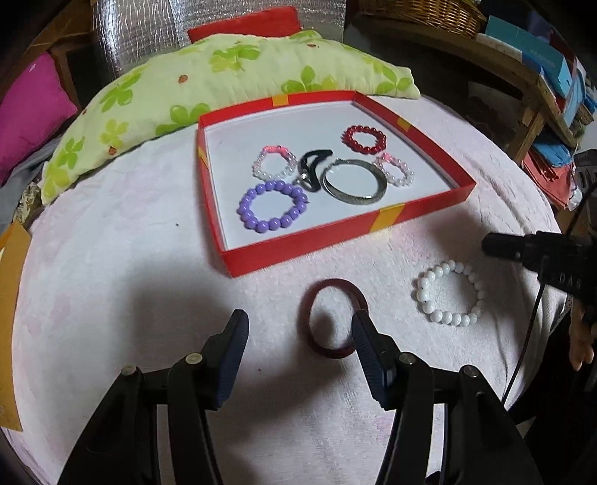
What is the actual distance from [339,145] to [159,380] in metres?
0.27

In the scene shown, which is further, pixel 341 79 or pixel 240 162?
pixel 341 79

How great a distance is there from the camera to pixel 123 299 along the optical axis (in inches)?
5.88

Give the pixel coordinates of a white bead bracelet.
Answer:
[450,292]

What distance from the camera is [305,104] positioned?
0.31 metres

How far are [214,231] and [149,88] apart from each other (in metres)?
0.35

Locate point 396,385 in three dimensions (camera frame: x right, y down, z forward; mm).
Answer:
(36, 48, 69)

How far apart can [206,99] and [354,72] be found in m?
0.29

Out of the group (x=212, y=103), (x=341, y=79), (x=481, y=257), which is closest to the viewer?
(x=481, y=257)

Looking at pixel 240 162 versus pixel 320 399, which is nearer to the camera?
pixel 320 399

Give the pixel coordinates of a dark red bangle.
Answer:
[333, 317]

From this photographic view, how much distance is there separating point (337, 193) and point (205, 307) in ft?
0.47

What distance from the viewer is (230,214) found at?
0.19 m

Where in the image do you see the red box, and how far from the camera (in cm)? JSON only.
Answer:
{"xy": [346, 232], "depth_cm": 16.6}

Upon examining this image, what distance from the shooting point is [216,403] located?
0.202 feet

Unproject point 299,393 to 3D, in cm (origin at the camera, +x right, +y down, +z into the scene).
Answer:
(0.0, 8.4, 12.3)

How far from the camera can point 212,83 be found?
0.28m

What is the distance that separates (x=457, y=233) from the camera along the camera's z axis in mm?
184

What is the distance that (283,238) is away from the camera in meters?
0.14

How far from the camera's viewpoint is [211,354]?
3.11 inches
